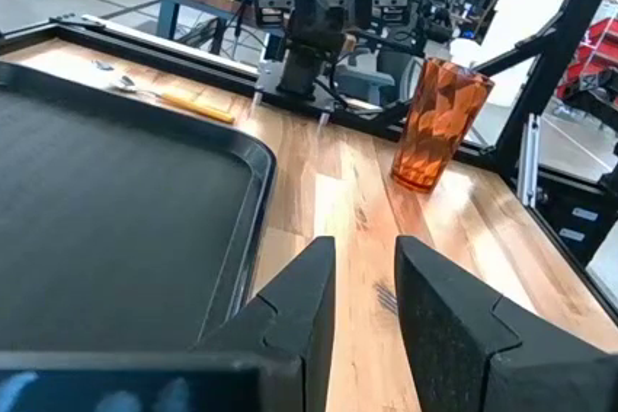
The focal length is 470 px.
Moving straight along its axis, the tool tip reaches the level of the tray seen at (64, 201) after 24 cm.
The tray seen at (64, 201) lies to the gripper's left.
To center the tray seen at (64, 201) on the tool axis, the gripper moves 22 cm left and 9 cm down.
